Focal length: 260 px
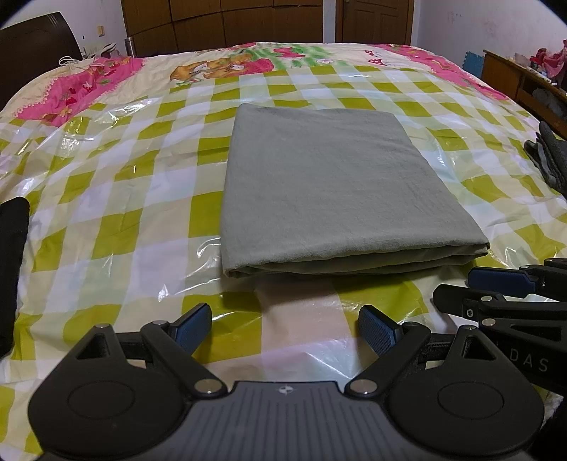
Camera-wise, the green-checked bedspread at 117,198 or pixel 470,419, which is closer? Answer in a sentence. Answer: Of the green-checked bedspread at 117,198 and pixel 470,419, the one in front from the camera's view is pixel 470,419.
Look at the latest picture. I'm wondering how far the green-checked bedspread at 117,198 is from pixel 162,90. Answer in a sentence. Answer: As the crow flies, pixel 162,90 to the green-checked bedspread at 117,198 is 19.2 inches.
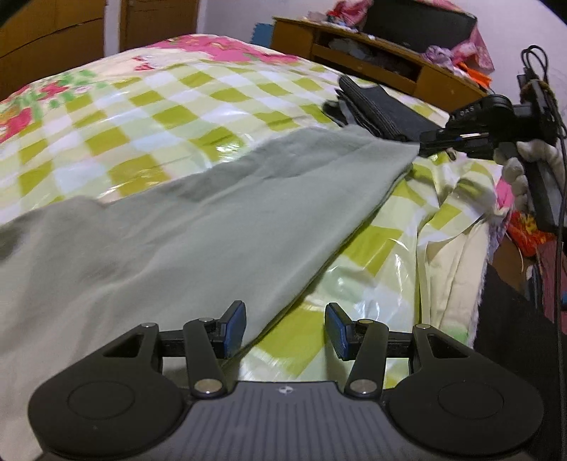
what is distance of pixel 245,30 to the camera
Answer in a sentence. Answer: Pixel 245,30 sits 73.9 inches from the camera.
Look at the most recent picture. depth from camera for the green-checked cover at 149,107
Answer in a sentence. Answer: The green-checked cover at 149,107 appears at a camera distance of 13.9 inches.
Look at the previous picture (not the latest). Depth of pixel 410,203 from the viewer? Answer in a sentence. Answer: The estimated depth of pixel 410,203 from the camera is 7.7 inches.
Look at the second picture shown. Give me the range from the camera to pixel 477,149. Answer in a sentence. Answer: In camera coordinates, pixel 477,149 has a depth of 9.7 inches.
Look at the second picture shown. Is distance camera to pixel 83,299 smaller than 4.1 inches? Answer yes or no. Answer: no
